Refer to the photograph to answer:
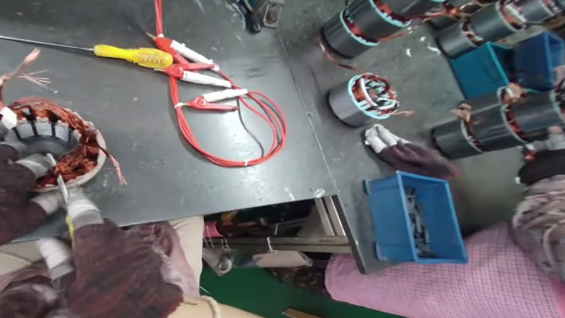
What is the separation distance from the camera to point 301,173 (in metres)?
0.498

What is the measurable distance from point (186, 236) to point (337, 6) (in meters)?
0.797

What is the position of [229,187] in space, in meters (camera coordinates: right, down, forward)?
(-0.075, 0.054, 0.403)

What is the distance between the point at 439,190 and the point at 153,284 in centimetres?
58.9

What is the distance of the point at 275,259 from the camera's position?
0.715 meters

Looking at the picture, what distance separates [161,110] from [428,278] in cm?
67.0

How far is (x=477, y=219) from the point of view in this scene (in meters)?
0.803

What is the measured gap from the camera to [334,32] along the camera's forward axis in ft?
2.329

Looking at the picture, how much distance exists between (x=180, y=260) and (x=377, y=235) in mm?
352

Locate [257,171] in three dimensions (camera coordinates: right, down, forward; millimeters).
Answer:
(-39, 26, 442)

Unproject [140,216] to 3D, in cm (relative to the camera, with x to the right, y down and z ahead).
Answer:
(-16.8, 9.1, 31.0)

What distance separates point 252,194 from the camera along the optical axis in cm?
42.3

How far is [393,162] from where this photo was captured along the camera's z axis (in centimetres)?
65.9

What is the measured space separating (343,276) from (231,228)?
343 mm

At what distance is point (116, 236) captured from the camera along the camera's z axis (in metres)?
0.203

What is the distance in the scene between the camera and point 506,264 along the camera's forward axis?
60.8 cm

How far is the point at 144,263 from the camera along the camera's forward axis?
8.01 inches
